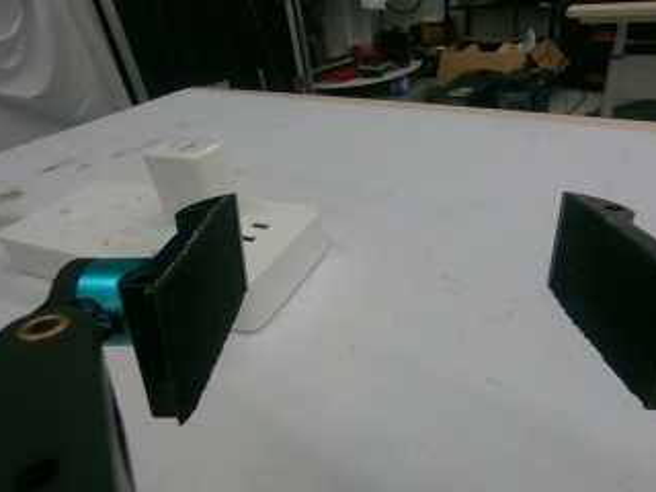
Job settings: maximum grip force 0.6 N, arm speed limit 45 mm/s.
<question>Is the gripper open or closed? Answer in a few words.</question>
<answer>It is open.</answer>
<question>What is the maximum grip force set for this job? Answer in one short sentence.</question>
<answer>The maximum grip force is 0.6 N.</answer>
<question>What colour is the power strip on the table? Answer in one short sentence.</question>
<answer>The power strip is white.</answer>
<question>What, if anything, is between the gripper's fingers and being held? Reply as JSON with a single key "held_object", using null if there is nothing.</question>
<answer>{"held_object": null}</answer>
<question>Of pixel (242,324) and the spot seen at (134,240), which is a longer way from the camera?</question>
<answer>spot seen at (134,240)</answer>
